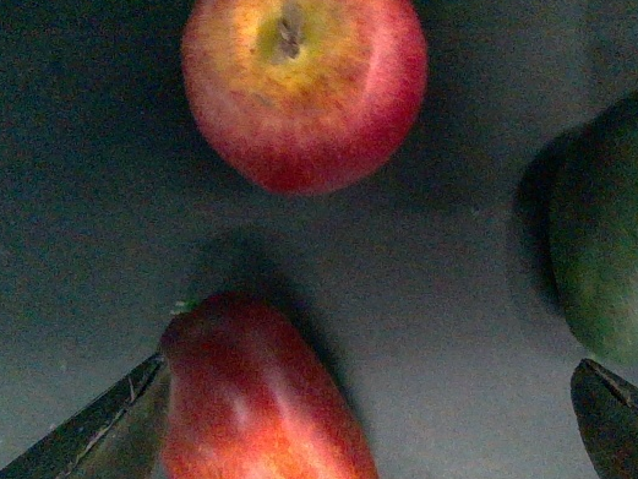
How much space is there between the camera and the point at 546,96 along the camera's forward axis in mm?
195

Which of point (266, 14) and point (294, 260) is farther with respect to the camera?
point (294, 260)

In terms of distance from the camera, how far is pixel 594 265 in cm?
15.4

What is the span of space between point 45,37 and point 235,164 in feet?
0.39

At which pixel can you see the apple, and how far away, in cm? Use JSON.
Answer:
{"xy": [305, 72], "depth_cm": 13.4}

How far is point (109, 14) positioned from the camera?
20.6 centimetres

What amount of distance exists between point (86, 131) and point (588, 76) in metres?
0.20

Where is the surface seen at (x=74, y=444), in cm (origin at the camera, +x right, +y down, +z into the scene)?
(-3.6, 3.0, 7.1)

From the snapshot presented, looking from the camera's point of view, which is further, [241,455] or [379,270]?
[379,270]

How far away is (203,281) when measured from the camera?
0.20 m

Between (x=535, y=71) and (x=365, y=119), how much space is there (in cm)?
9.7

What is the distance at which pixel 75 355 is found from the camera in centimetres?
20.2

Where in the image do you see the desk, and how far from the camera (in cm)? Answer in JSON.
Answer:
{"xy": [48, 208], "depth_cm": 20.4}

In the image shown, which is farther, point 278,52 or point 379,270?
point 379,270

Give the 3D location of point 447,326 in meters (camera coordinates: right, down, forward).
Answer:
(0.052, 0.035, 0.195)

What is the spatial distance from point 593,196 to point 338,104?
8.9 cm

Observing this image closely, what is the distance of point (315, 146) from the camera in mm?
142

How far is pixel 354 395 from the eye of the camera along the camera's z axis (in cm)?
19.6

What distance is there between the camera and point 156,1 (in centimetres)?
20.6

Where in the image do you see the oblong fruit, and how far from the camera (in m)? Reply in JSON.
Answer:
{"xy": [270, 442], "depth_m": 0.146}
